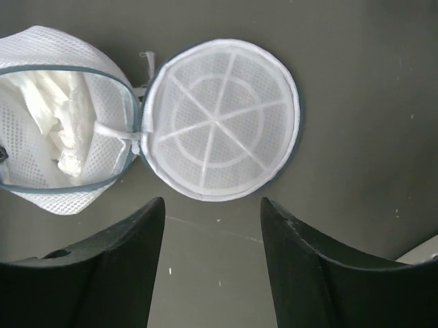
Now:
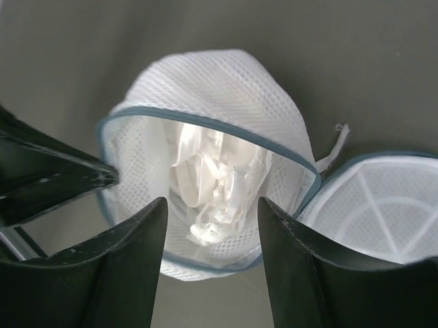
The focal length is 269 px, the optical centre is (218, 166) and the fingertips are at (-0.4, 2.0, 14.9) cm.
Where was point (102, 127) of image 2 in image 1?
out of view
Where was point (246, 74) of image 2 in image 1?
[41, 36]
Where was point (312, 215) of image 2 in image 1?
[148, 120]
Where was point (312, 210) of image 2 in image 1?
[147, 117]
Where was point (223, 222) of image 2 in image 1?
[70, 144]
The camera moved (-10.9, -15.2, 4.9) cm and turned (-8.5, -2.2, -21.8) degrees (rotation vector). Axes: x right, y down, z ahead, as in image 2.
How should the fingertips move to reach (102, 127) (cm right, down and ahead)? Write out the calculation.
In image 1: out of view, so can't triangulate
Estimated depth ≈ 18.1 cm
Right of the camera = (x - centre x) · depth / focal length = (102 - 218) · 18.1 / 269 = -7.8 cm
Down from the camera = (y - centre y) · depth / focal length = (127 - 166) · 18.1 / 269 = -2.6 cm
Offset = (right, down, depth) - fingertips = (-7.8, -2.6, 18.1) - (-0.4, 2.0, 14.9) = (-7.4, -4.6, 3.2) cm
Would the fingertips close on that exact spot? no
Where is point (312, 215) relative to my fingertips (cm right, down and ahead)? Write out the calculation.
In image 1: (148, 120)
Lens distortion: small
Corrected for the turn = (148, 120) rotated by (8.5, 2.2, 21.8) degrees = (186, 57)
Disparity in y = 57 - 215 = -158 px
Pixels from centre = 57 - 166 = -109 px
Depth = (focal length · move down - pixels from centre · move ahead) / disparity = (269 · (-15.2) - (-109) · 4.9) / (-158) = (-4088.8 - (-534.1)) / (-158) = -3554.7 / (-158) = 22.5 cm
Right of the camera = (x - centre x) · depth / focal length = (312 - 218) · 22.5 / 269 = 7.9 cm
Down from the camera = (y - centre y) · depth / focal length = (215 - 166) · 22.5 / 269 = 4.1 cm
Offset = (right, down, depth) - fingertips = (7.9, 4.1, 22.5) - (-0.4, 2.0, 14.9) = (8.3, 2.1, 7.6) cm
Would the fingertips close on that exact spot? no
